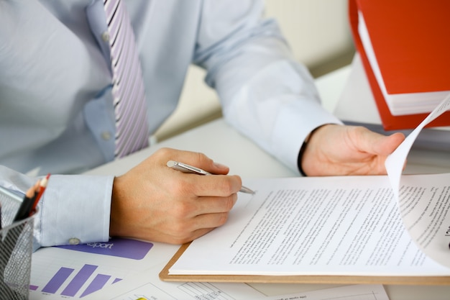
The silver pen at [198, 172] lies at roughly 1067 millimeters from the camera.
